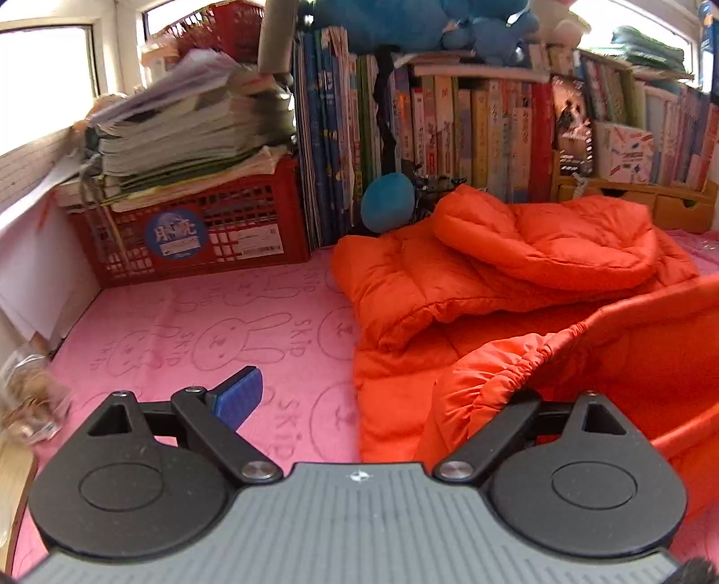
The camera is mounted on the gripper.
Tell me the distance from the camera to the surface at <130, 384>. The depth is 26.3 cm.
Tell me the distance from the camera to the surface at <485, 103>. The depth is 38.8 cm.
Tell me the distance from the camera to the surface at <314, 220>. The depth is 42.7 cm.
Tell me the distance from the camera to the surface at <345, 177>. The depth is 39.8 cm.
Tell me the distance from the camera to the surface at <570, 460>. The depth is 5.4 cm.
